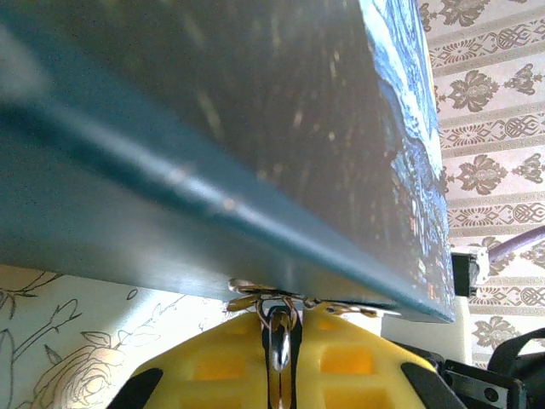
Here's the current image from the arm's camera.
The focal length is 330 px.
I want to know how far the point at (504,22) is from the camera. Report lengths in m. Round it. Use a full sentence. In camera coordinates, the point at (504,22) has a depth of 0.52 m.
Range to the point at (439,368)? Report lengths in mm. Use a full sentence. Looking through the camera, the point at (439,368) is about 168 mm away.
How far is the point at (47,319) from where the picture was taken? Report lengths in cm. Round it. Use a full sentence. The z-distance from the camera to the point at (47,319) is 8 cm.
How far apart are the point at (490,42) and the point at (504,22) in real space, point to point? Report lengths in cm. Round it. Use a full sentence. The Euclidean distance from the point at (490,42) to the point at (504,22) measures 3 cm.
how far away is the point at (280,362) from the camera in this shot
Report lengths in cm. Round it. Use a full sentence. The point at (280,362) has a depth from the camera of 7 cm.
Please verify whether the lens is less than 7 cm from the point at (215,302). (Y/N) N
